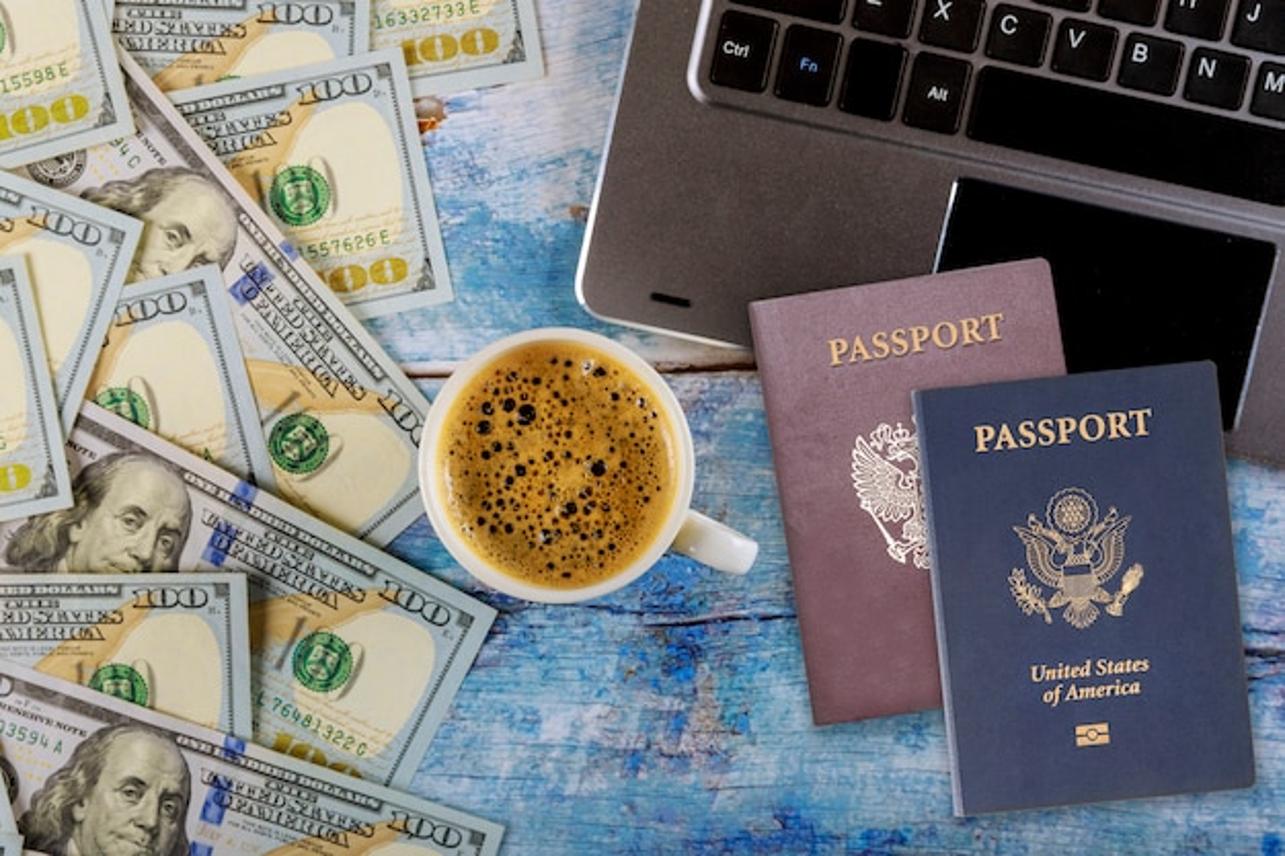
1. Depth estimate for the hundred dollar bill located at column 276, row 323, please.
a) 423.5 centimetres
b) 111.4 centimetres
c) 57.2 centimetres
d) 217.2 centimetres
c
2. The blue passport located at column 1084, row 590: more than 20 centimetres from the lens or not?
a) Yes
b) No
a
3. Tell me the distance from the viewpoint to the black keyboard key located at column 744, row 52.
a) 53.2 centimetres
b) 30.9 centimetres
a
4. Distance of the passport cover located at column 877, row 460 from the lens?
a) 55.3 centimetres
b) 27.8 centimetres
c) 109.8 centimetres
a
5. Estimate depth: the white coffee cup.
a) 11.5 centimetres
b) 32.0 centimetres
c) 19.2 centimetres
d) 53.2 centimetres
d
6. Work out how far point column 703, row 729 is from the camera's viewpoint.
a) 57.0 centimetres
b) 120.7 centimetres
a
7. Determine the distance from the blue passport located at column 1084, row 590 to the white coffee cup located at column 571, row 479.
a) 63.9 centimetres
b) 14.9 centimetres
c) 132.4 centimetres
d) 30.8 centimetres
b
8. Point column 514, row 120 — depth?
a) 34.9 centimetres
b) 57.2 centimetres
b
